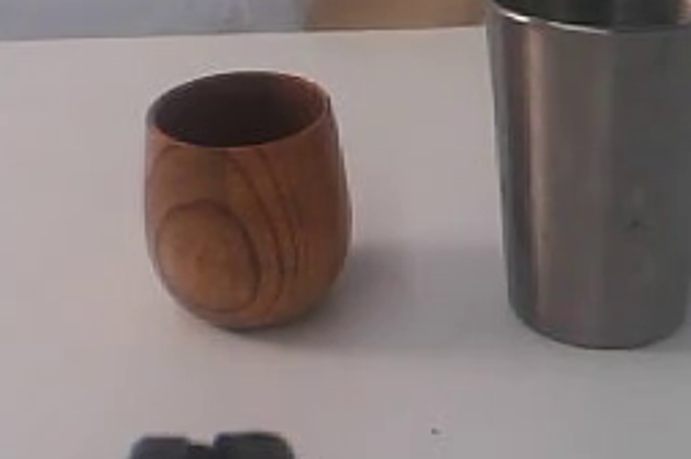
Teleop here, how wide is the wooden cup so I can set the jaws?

6.9 cm.

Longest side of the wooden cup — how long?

9.7 cm.

